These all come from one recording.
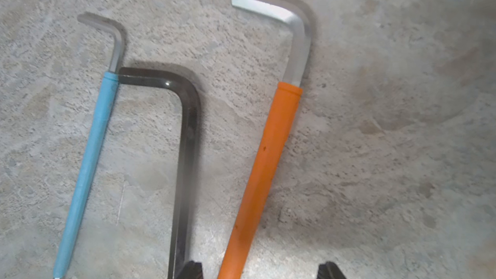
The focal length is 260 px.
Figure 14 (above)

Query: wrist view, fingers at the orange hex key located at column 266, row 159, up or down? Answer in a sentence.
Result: Per the wrist feed, pointing the jaws at the orange hex key located at column 266, row 159 needs a move up.
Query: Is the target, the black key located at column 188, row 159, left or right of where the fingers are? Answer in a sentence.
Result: Aligning the TCP with the black key located at column 188, row 159 requires a shift to the left.
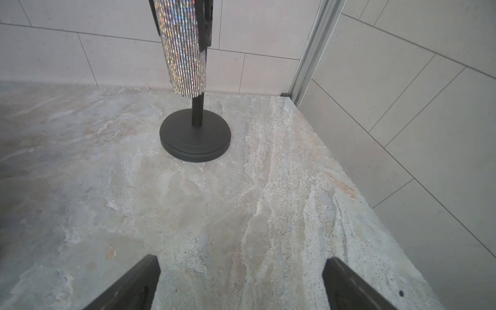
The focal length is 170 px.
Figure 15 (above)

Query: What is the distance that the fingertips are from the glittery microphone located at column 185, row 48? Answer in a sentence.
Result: Measured at the fingertips, my distance to the glittery microphone located at column 185, row 48 is 0.181 m.
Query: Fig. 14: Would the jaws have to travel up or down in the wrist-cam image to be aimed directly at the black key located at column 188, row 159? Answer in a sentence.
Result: In the camera picture, the jaws need to travel toward the black key located at column 188, row 159 by going up.
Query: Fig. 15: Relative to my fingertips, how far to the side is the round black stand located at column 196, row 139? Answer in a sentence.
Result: The lateral shift required before the jaws line up with the round black stand located at column 196, row 139 is 0.070 m left.
